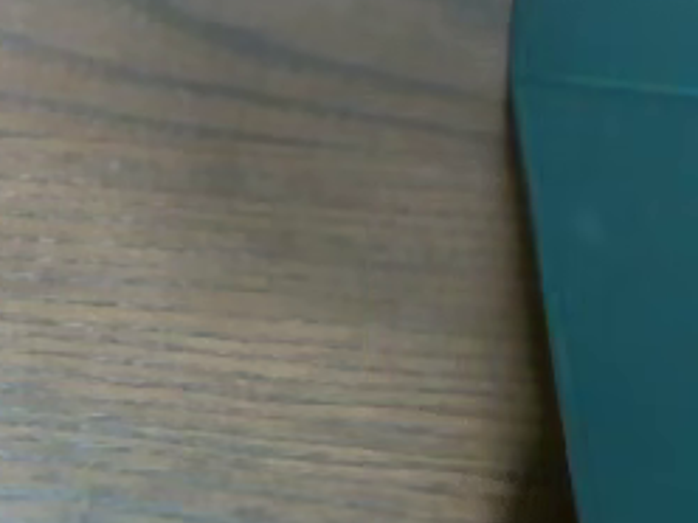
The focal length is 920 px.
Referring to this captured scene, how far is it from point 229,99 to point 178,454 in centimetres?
10.9

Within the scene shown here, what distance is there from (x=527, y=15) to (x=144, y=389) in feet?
0.547

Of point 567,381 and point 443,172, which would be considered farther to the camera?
point 443,172

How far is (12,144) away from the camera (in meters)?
0.270

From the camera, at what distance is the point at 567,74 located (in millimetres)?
303

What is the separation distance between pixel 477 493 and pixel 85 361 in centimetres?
12.3

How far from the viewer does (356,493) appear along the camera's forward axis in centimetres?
27.0

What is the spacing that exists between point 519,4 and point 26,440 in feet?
0.666

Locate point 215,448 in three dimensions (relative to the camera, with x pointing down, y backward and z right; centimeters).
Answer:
(5.5, -26.4, -4.0)

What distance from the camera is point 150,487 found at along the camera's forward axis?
0.849 ft

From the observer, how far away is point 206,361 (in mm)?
269

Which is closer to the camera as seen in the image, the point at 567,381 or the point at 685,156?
the point at 567,381

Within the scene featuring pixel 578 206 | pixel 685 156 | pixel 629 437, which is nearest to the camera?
pixel 629 437

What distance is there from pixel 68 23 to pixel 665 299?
189 mm

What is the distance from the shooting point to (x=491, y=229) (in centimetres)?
29.3

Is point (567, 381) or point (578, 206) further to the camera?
point (578, 206)

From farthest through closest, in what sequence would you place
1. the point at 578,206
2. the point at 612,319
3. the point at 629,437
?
1. the point at 578,206
2. the point at 612,319
3. the point at 629,437

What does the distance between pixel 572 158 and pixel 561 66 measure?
4.0 cm

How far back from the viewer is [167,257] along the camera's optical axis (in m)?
0.272

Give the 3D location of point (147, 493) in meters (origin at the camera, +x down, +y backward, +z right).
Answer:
(0.068, -0.258, -0.059)

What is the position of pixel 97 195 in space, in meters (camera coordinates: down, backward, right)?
(-0.020, -0.272, -0.077)

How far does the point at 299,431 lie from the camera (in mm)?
270

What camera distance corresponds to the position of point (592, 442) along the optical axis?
221mm
